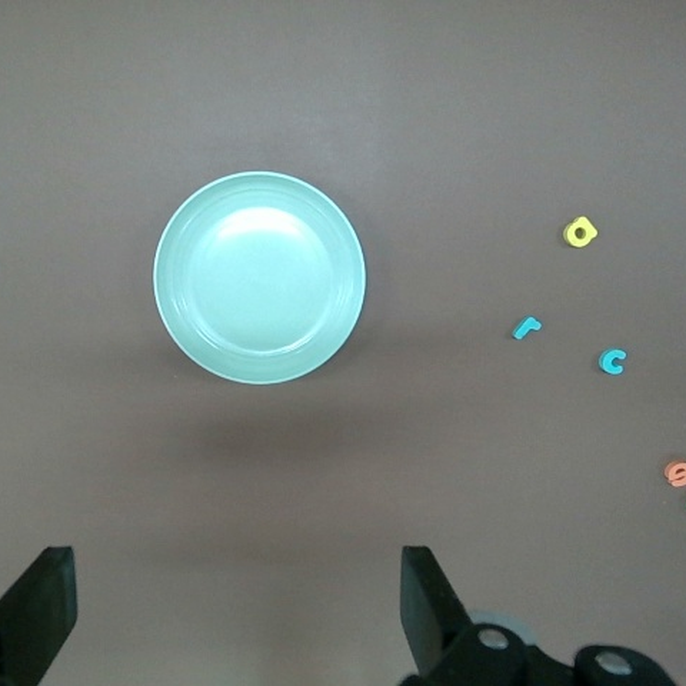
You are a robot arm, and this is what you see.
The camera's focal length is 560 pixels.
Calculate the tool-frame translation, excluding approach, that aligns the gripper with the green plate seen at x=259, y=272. 0.5 cm to the left and 10.3 cm up.
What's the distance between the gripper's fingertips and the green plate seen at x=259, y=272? 39.5 cm.
